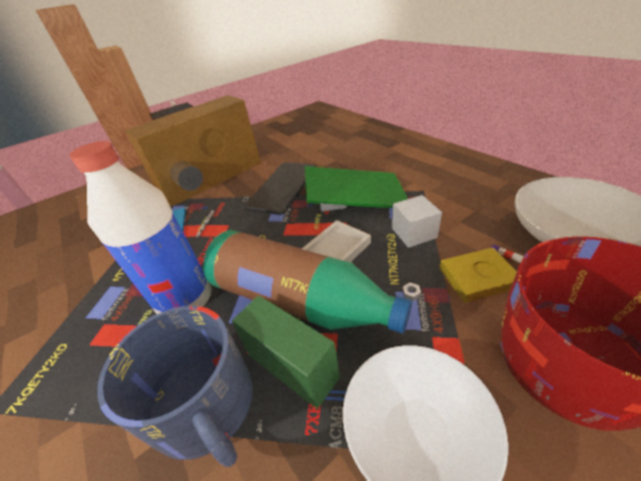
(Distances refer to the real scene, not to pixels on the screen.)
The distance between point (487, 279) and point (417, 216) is 10.1cm.
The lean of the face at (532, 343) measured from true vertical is 2°.
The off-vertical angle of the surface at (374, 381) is 45°.
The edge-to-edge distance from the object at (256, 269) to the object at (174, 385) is 4.9cm.
